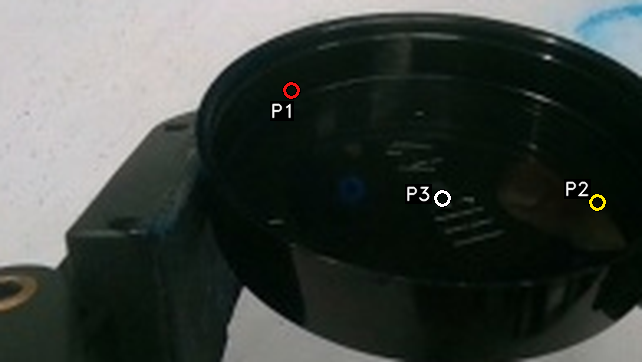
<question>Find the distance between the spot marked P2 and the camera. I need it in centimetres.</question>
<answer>9.6 centimeters</answer>
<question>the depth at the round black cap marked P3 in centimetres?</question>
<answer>9.9 centimeters</answer>
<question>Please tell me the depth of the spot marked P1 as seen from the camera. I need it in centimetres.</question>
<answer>10.6 centimeters</answer>
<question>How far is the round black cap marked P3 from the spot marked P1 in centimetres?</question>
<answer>2.7 centimeters</answer>
